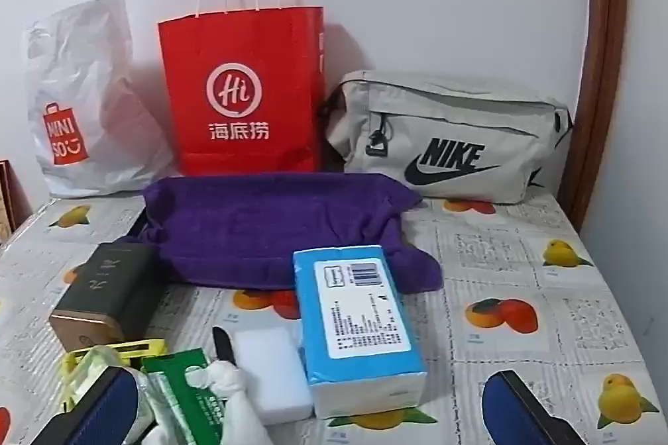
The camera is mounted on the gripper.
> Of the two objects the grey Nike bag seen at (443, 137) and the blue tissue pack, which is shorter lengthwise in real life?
The blue tissue pack.
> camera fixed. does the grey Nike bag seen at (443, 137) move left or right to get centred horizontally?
Left.
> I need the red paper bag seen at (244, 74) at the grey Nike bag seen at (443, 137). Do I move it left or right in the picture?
Right.
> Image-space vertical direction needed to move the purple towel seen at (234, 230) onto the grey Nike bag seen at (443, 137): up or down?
Up.
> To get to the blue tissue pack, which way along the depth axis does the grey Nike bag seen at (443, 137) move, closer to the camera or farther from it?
Closer.
